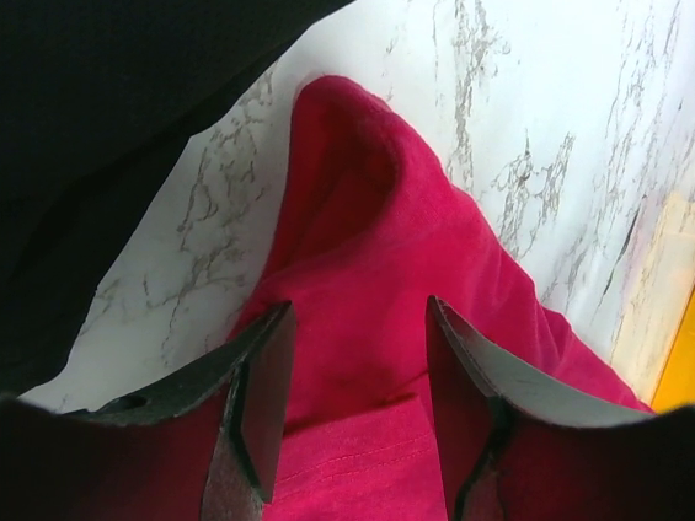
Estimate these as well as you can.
Operator: Would the point at [645, 152] be more than 56 centimeters from the camera in this shot?
Robot: No
Operator: How far does the camera sit from the point at [664, 219]?
Robot: 43.2 centimeters
Operator: How far off is the point at [74, 322] from the point at [645, 152]?
Robot: 39.0 centimeters
Operator: What's the camera depth reading for the point at [356, 11]?
Robot: 14.6 centimeters
Operator: Looking at this photo, would you say the point at [74, 322] is nearer to the camera than the point at [517, 205]?
Robot: Yes
Operator: Say the depth of the point at [409, 423].
Robot: 19.5 centimeters
Operator: Checking: how far is the point at [59, 291] from my camera right now?
Robot: 9.2 centimeters
